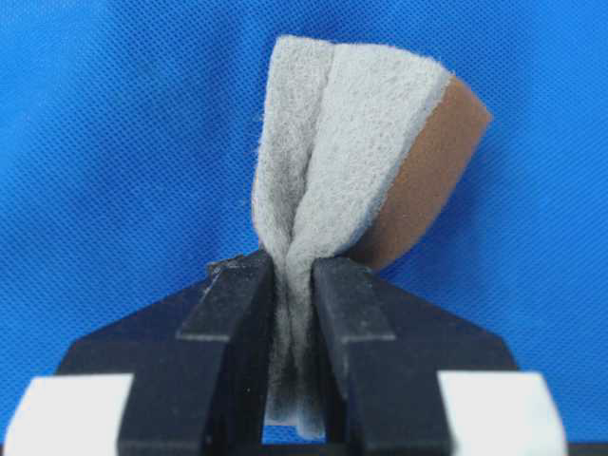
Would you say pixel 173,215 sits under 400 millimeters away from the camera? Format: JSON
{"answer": true}

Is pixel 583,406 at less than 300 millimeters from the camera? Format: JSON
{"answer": true}

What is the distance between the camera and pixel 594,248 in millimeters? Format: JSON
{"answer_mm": 163}

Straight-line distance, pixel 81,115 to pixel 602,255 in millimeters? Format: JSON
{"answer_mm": 139}

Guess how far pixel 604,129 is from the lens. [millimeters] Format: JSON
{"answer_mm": 163}

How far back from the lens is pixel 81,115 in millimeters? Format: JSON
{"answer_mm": 155}

